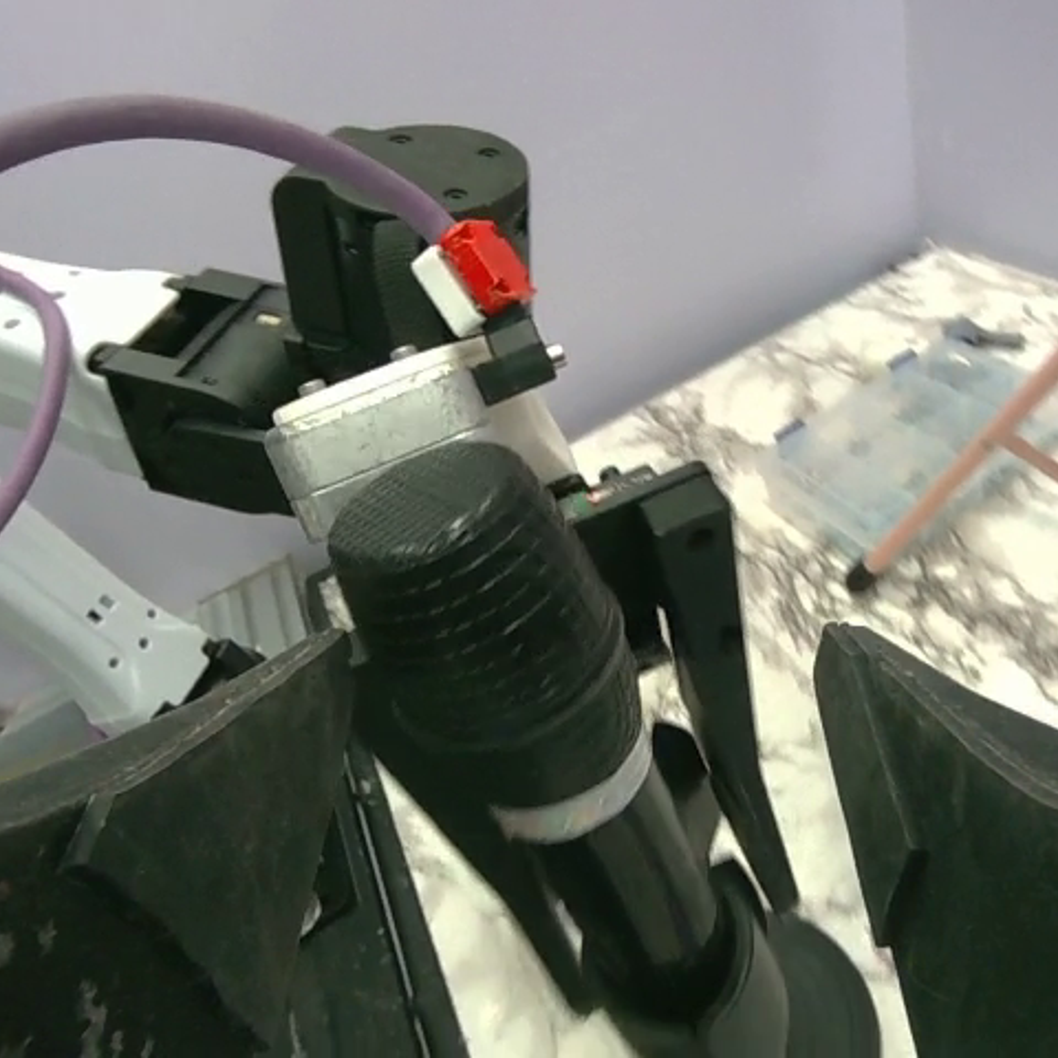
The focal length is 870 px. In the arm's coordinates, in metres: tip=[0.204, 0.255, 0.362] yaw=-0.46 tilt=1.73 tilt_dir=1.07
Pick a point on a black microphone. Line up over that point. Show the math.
Black microphone: pixel (481, 605)
Spot straight below the gripper: (590, 648)
Gap right in the picture ≈ -0.011 m
Gap up in the picture ≈ -0.005 m, ignoring height (the point only appears above the landing spot because of the viewpoint)
Picture right, in the arm's axes = (cos(yaw), sin(yaw)) = (cos(-0.46), sin(-0.46)) = (0.896, -0.444)
Picture up, in the arm's axes = (-sin(yaw), cos(yaw)) = (0.444, 0.896)
Move = gap right × picture right + gap up × picture up = -0.011 × (0.896, -0.444) + (-0.005) × (0.444, 0.896) = (-0.012, 0.000) m
Goal = tip + move = (0.204, 0.255) + (-0.012, 0.000) = (0.192, 0.255) m
Distance to move = √((-0.012)² + 0.000²) = 0.012 m
Lined up before moving (within 0.02 m)? 0.012 < 0.02, so yes
